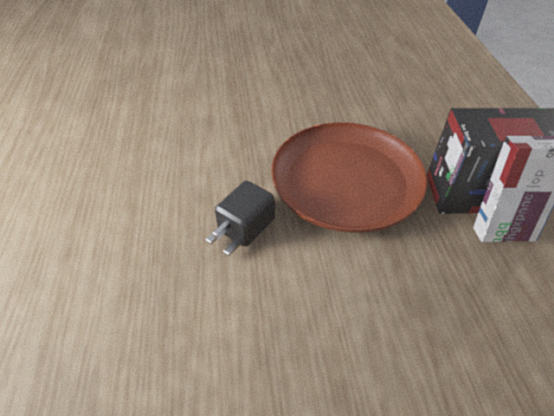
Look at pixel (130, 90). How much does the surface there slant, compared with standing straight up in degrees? 90 degrees
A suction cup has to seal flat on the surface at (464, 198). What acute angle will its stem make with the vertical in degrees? 90 degrees
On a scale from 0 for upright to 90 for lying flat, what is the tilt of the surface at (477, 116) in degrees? 90 degrees
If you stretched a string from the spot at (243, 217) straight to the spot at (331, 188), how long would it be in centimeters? 11 centimetres
